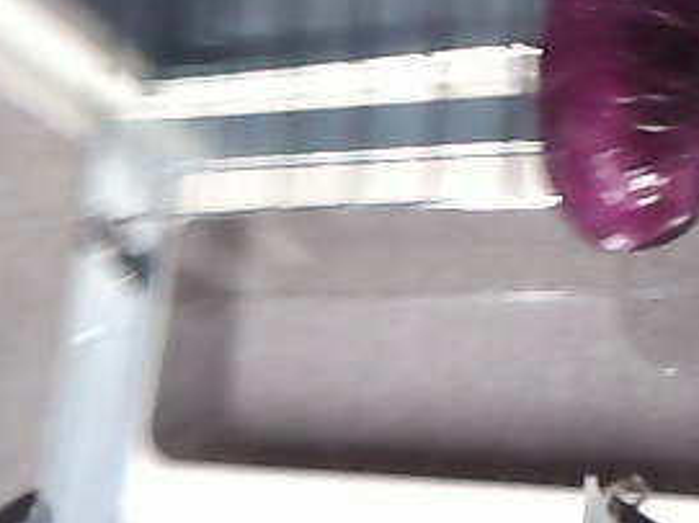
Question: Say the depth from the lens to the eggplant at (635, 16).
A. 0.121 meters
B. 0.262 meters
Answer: B.

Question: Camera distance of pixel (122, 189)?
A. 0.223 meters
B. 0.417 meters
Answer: B.

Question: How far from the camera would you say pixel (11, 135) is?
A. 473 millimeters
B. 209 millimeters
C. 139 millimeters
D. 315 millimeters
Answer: A.

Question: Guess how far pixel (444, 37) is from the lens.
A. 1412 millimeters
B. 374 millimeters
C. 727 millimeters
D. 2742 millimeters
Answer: B.

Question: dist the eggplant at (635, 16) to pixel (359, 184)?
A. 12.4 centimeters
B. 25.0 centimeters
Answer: A.

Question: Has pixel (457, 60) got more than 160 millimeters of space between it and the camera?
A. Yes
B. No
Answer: A.

